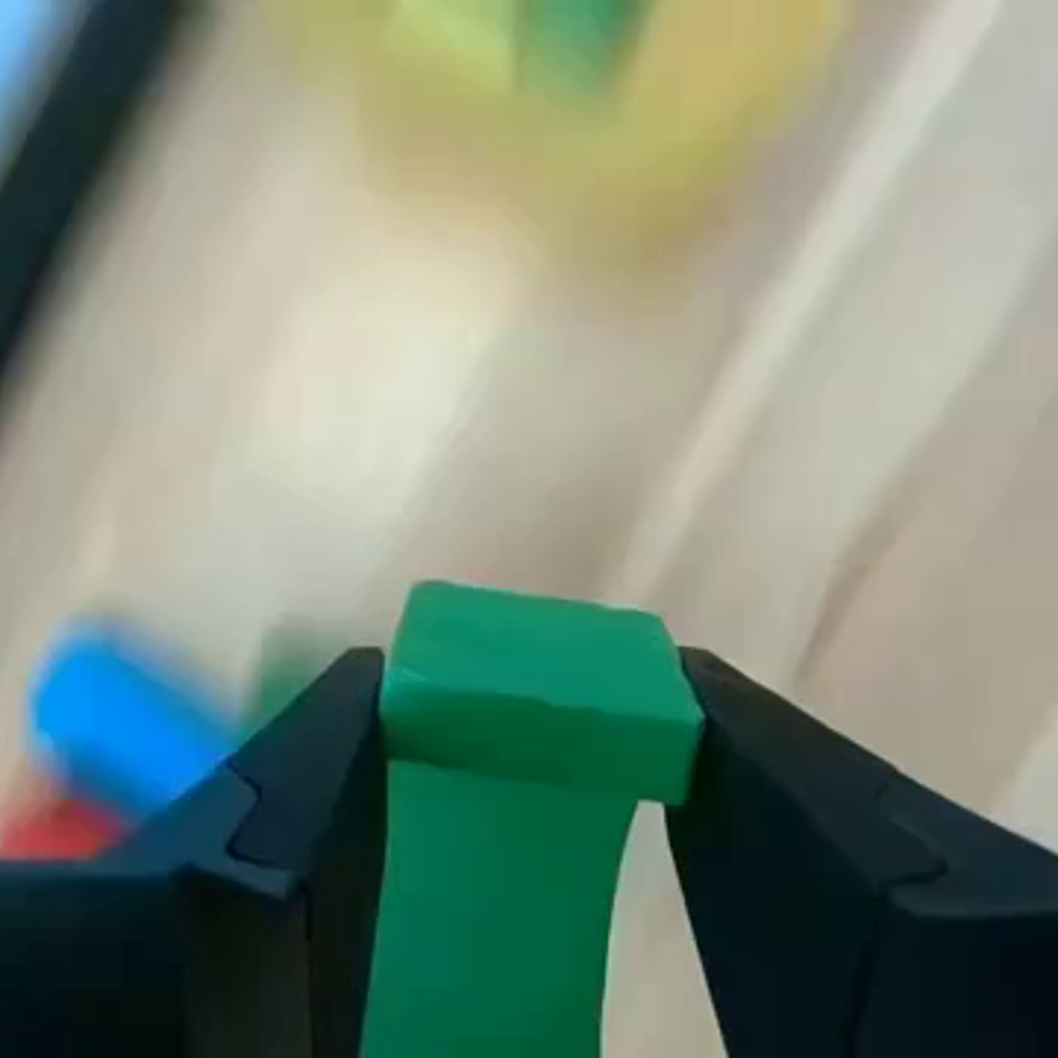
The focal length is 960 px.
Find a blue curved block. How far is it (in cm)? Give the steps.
Pixel: (130, 736)
Endpoints: (65, 778), (171, 672)
Size in pixels = √((171 - 65)² + (778 - 672)²) = 150 px
Physical size ≈ 3.2 cm
Depth = focal length × physical size / size in pixels = 960 × 3.2 / 150 = 20.5 cm
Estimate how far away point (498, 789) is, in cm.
9.5
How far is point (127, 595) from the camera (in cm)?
22.4
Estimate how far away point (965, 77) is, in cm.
19.8
